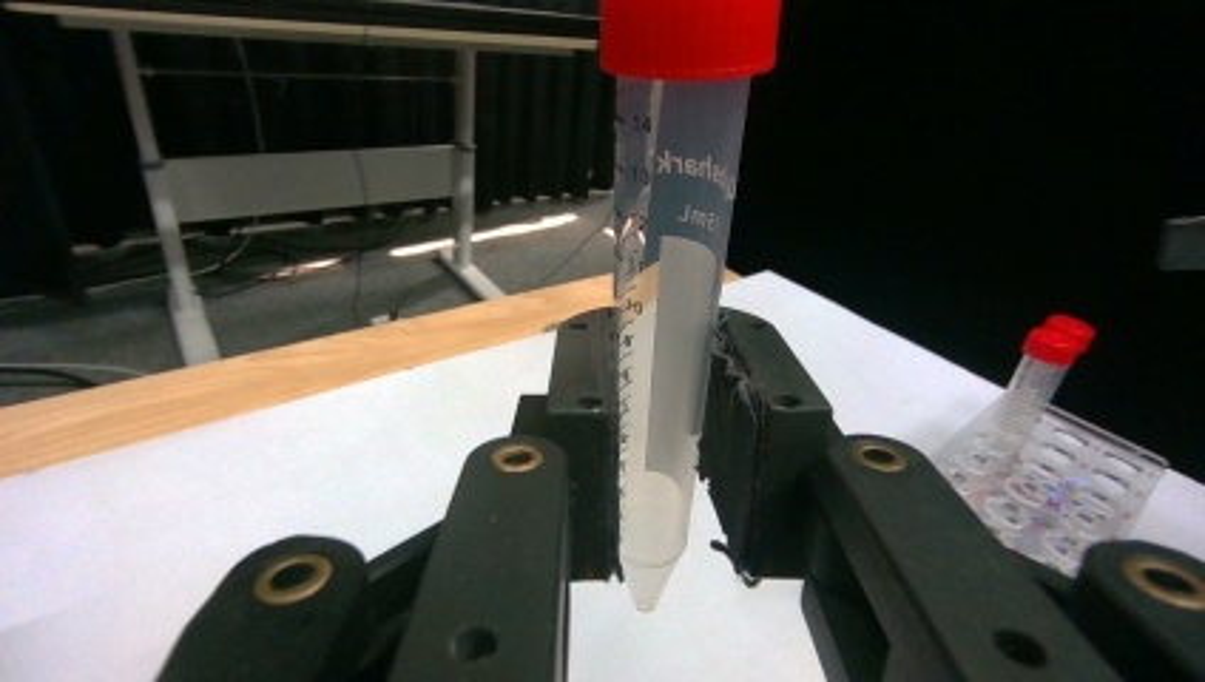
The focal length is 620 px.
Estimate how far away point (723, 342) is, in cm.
9.0
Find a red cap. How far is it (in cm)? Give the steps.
Location: (672, 38)
Opposite edges: (601, 39), (774, 39)
Span in pixels = 774 − 601 = 173 px
Real span ≈ 1.8 cm
Depth = focal length × real span / span in pixels = 620 × 1.8 / 173 = 6.5 cm
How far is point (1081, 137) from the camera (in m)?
0.76
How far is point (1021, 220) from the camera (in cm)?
83.6
